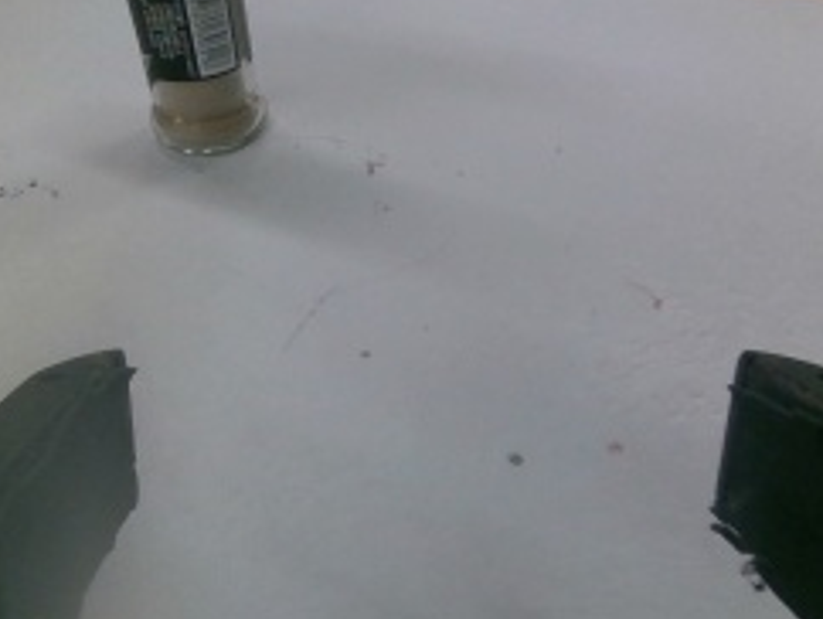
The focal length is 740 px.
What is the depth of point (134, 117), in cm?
28.3
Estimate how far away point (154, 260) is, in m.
0.218
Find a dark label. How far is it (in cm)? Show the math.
Position in the image: (188, 8)
Opposite edges: (138, 31), (242, 14)
Size in pixels = √((242 - 138)² + (31 - 14)²) = 105 px
Actual size ≈ 3.3 cm
Depth = focal length × actual size / size in pixels = 740 × 3.3 / 105 = 23.3 cm
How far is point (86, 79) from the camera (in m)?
0.310
